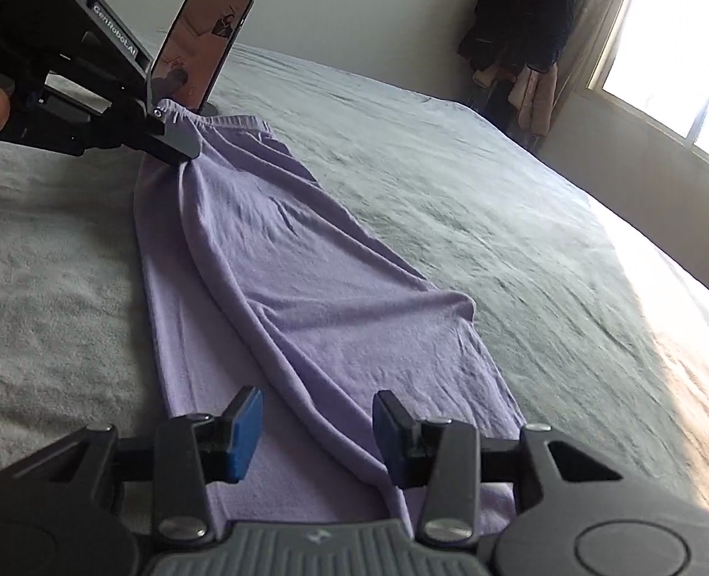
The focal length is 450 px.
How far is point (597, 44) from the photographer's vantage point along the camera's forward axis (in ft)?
6.95

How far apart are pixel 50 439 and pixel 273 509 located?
3.12 inches

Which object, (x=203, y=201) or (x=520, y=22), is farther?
(x=520, y=22)

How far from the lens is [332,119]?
0.68 metres

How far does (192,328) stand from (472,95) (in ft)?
9.30

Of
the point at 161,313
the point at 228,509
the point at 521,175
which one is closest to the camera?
the point at 228,509

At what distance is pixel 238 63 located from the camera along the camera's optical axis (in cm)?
83.9

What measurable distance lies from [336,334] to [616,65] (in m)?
2.88

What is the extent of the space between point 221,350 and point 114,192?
0.496ft

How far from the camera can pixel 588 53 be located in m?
2.15

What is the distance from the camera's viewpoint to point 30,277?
16.9 centimetres

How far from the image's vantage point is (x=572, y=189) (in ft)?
4.41

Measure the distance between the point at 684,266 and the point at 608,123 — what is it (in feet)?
2.98

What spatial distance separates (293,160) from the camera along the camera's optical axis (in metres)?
0.38

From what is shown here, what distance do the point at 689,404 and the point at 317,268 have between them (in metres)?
0.40

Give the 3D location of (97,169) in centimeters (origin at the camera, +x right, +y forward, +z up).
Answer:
(-18.1, 27.7, 8.5)

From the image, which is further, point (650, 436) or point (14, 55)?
point (650, 436)

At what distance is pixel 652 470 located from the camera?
0.786 feet

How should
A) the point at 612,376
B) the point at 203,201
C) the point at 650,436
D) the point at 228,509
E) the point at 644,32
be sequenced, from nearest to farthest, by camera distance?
1. the point at 228,509
2. the point at 203,201
3. the point at 650,436
4. the point at 612,376
5. the point at 644,32

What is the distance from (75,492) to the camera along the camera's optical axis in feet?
0.18

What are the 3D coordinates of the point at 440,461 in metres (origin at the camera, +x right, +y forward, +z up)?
(0.016, 0.079, -0.032)

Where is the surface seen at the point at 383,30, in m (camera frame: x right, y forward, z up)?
(0.169, 2.024, 1.297)

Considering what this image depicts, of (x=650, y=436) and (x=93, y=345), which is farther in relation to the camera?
(x=650, y=436)
